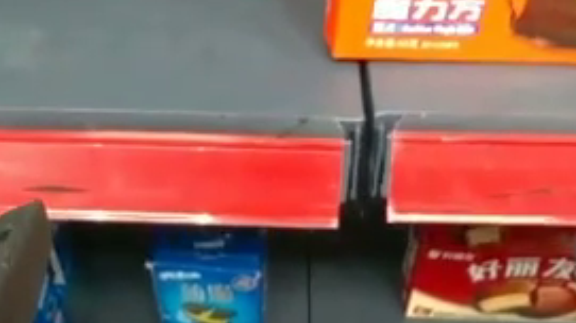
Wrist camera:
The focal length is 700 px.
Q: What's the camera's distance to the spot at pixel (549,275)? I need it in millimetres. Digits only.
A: 643
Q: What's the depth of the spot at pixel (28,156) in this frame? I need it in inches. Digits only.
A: 11.7
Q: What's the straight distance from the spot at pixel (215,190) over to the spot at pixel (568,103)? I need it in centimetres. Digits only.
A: 15.6
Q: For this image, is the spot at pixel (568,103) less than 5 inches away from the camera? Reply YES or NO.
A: NO
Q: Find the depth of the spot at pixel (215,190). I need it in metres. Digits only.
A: 0.299
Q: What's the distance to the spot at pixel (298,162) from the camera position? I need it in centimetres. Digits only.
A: 29.5
